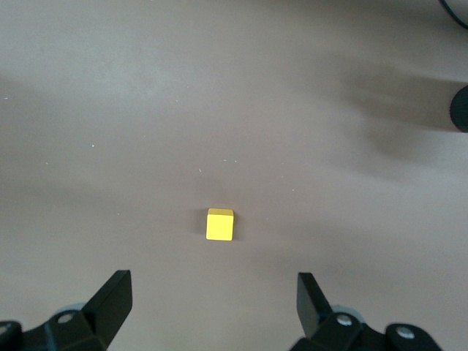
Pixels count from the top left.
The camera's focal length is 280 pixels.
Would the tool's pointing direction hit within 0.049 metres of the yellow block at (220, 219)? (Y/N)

N

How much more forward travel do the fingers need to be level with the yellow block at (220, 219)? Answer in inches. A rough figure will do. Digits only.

15

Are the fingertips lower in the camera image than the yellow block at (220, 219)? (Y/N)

Y

